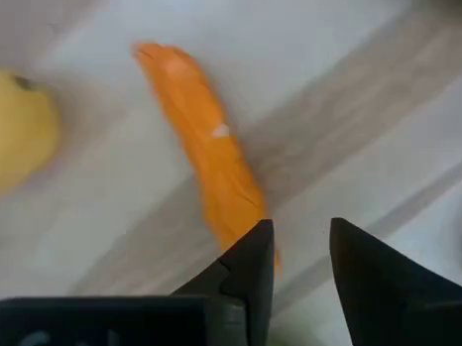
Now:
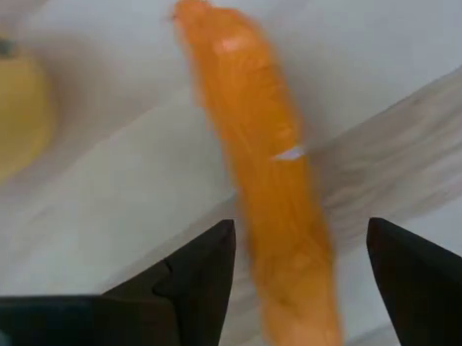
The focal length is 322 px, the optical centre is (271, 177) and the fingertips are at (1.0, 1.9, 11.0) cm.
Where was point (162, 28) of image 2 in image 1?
[129, 62]
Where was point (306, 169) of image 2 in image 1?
[234, 143]
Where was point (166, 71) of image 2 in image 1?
[135, 90]
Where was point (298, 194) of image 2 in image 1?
[230, 159]
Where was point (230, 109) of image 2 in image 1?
[178, 107]
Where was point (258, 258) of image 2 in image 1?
[210, 208]
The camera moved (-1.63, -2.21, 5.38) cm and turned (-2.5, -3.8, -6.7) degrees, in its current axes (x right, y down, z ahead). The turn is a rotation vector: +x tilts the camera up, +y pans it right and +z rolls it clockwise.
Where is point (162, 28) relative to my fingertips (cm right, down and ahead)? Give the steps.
Same point in image 1: (129, 62)
Lens distortion: small
Corrected for the turn = (129, 62) rotated by (2.5, 3.8, 6.7) degrees = (166, 35)
Disparity in y = 35 - 28 = 7 px, too small to triangulate
Estimated depth ≈ 10.6 cm
Right of the camera = (x - centre x) · depth / focal length = (162 - 271) · 10.6 / 322 = -3.6 cm
Down from the camera = (y - centre y) · depth / focal length = (28 - 177) · 10.6 / 322 = -4.9 cm
Offset = (right, down, depth) - fingertips = (-3.6, -4.9, 10.6) - (1.0, 1.9, 11.0) = (-4.6, -6.8, -0.4) cm
Between the fingers? no
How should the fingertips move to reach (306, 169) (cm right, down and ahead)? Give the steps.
Same point in image 1: (234, 143)
Lens distortion: small
Corrected for the turn = (234, 143) rotated by (2.5, 3.8, 6.7) degrees = (260, 126)
Disparity in x = 260 - 306 = -46 px
Pixels from centre = 260 - 271 = -11 px
Depth = (focal length · move right - pixels from centre · move ahead) / disparity = (322 · (-1.63) - (-11) · 5.38) / (-46) = (-524.86 - (-59.18)) / (-46) = -465.68 / (-46) = 10.1 cm
Right of the camera = (x - centre x) · depth / focal length = (306 - 271) · 10.1 / 322 = 1.1 cm
Down from the camera = (y - centre y) · depth / focal length = (169 - 177) · 10.1 / 322 = -0.3 cm
Offset = (right, down, depth) - fingertips = (1.1, -0.3, 10.1) - (1.0, 1.9, 11.0) = (0.1, -2.2, -0.9) cm
Between the fingers? no
